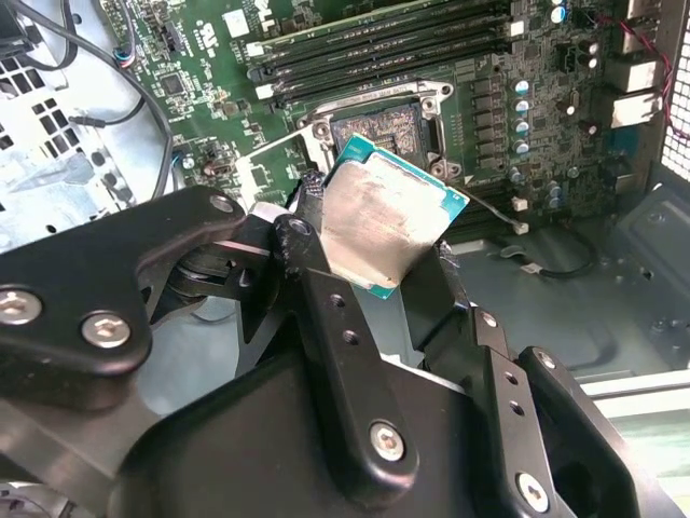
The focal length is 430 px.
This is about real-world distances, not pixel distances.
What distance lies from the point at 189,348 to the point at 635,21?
1.146ft

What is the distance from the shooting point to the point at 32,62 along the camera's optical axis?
0.889 feet

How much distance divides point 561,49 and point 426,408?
0.258 meters

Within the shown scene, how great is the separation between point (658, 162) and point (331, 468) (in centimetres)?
29.0

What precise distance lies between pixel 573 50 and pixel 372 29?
0.394ft

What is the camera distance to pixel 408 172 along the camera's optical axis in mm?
136

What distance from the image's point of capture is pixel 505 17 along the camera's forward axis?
23.8 centimetres

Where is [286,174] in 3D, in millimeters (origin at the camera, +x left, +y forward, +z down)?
(40, 306, -59)

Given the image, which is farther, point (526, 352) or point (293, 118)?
point (293, 118)

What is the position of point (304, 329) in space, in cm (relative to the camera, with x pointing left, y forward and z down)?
(0.7, 8.2, 1.4)

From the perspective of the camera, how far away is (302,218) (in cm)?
11.9

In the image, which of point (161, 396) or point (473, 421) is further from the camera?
point (161, 396)

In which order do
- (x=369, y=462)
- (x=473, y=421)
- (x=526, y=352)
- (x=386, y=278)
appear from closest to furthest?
(x=369, y=462) → (x=473, y=421) → (x=526, y=352) → (x=386, y=278)

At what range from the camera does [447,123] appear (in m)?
0.282

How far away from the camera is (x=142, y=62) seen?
264 millimetres

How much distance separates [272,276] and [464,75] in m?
0.218

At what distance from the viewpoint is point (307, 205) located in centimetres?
12.9

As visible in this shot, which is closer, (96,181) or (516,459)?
(516,459)

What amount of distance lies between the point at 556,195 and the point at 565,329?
103 millimetres

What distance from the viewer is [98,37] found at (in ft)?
0.877

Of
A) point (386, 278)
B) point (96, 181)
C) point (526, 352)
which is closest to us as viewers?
point (526, 352)

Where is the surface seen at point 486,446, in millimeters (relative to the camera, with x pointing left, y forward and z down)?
(-25, 74, 33)

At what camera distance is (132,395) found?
6.3 cm
